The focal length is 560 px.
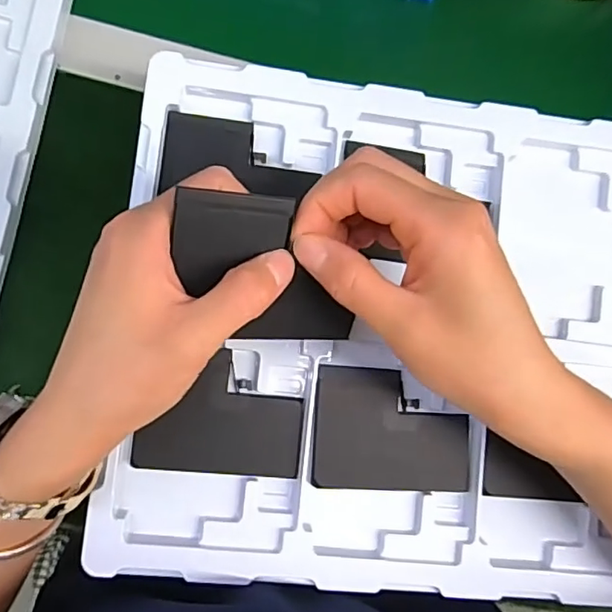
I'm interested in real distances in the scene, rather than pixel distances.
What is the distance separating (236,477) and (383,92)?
0.234 metres

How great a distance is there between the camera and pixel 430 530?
32.1 centimetres

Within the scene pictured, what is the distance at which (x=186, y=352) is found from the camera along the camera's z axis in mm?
211

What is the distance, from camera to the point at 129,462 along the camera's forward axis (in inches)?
11.75

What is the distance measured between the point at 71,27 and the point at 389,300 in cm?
31.2

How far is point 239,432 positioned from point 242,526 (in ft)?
0.162

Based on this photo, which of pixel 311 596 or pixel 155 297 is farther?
pixel 311 596

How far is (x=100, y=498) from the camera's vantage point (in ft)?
0.944

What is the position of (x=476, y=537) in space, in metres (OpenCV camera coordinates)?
(0.095, 0.129, 0.321)

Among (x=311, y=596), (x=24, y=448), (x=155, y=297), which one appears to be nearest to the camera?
(x=155, y=297)

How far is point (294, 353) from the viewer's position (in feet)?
1.024

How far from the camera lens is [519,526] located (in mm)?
332

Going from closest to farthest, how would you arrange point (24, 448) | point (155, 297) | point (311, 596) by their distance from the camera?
1. point (155, 297)
2. point (24, 448)
3. point (311, 596)

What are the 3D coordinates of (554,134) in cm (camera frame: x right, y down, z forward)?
(14.8, -10.3, 33.4)

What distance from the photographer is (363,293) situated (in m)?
0.219

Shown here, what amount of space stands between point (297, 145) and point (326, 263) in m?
0.118

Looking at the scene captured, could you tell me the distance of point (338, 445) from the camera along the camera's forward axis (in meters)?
0.317

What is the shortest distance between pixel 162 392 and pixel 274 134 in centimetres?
17.0

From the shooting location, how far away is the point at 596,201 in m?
0.348

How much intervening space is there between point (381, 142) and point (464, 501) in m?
0.213

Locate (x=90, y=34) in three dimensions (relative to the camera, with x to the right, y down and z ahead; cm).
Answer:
(-15.2, -19.1, 37.8)

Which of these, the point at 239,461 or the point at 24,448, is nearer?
the point at 24,448
